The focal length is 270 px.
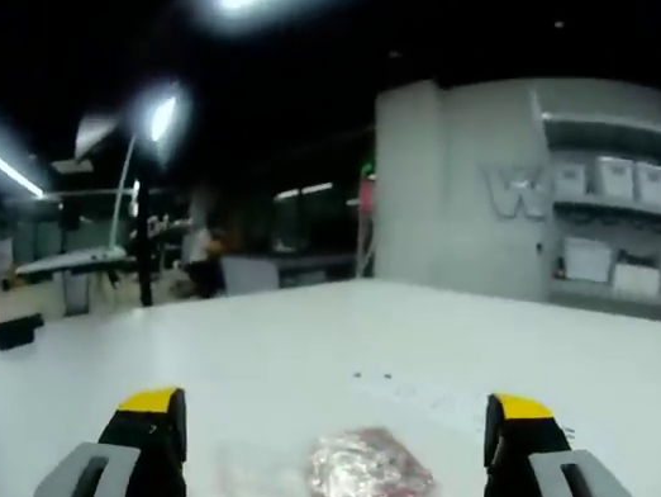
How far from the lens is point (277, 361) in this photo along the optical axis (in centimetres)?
31.0

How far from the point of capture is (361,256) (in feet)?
8.72

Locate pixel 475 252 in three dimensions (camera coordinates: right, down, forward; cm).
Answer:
(128.0, 1.7, 214.8)

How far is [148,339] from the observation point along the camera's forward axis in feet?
1.09

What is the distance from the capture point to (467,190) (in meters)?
2.22

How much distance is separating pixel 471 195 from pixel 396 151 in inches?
33.61

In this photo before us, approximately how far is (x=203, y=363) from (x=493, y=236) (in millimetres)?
2386

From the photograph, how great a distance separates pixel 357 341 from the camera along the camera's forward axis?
389 millimetres

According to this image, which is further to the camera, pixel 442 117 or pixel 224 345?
pixel 442 117

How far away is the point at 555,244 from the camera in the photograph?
1.68 metres

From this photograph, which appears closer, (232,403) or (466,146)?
(232,403)

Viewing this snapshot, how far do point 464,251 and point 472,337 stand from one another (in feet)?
6.76

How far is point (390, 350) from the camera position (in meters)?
0.35

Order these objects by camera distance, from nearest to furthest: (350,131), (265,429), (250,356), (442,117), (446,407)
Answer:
(265,429)
(446,407)
(250,356)
(442,117)
(350,131)

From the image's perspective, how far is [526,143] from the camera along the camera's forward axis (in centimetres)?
183.6

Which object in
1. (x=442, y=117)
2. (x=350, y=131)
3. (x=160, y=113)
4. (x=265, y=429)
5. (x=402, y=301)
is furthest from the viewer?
(x=350, y=131)

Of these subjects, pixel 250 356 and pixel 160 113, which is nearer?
pixel 250 356

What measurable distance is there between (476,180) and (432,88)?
3.435ft

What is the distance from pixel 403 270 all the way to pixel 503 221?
105.3 cm

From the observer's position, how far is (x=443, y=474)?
4.77 inches

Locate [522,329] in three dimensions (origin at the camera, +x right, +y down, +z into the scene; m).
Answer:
(0.374, 0.146, 0.410)

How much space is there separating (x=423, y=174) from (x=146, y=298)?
2374 mm

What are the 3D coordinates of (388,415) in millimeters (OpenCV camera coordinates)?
(52, 146, 203)
